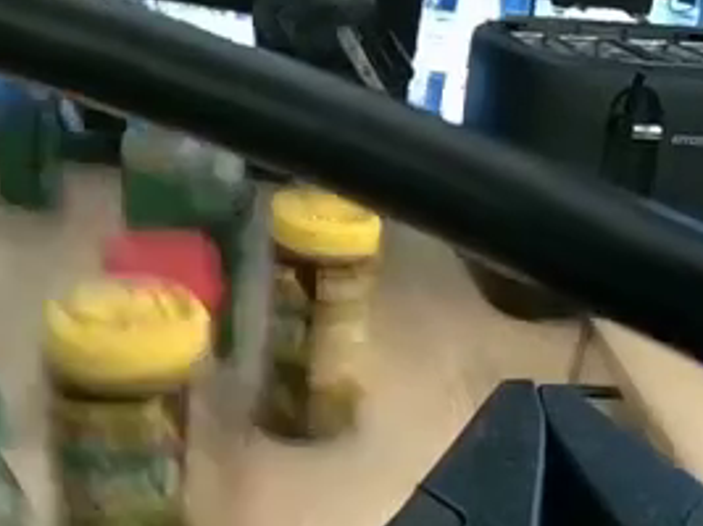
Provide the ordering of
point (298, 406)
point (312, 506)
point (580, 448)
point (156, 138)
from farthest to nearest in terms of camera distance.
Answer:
1. point (156, 138)
2. point (298, 406)
3. point (312, 506)
4. point (580, 448)

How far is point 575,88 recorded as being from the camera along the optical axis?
19.27 inches

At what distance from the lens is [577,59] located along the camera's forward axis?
1.635 feet

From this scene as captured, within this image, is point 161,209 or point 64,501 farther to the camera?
point 161,209

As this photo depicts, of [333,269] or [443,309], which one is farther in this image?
[443,309]

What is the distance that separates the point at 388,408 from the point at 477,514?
0.36 m

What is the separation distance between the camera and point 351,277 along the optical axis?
14.53 inches

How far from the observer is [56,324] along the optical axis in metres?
0.26

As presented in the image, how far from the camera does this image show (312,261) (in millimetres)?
362

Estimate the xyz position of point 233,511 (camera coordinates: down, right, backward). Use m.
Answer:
(0.100, -0.047, -0.351)

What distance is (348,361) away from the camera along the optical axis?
0.39 m

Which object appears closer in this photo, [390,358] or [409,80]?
[390,358]

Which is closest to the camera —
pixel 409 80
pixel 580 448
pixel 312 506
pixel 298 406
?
pixel 580 448

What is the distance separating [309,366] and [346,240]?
6.3 centimetres

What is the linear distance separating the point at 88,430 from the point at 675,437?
9.09 inches

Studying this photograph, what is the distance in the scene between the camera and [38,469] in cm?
36.5

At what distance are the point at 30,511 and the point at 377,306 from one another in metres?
0.25

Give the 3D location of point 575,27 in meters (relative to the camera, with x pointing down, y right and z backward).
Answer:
(-0.192, 0.183, -0.680)

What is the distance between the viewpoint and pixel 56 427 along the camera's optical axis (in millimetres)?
269

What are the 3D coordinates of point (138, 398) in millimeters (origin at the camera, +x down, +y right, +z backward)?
(40, -62, -262)

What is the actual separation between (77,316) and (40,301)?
0.26 m

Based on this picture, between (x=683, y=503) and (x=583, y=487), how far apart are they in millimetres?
10

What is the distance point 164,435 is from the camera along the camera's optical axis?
0.890ft
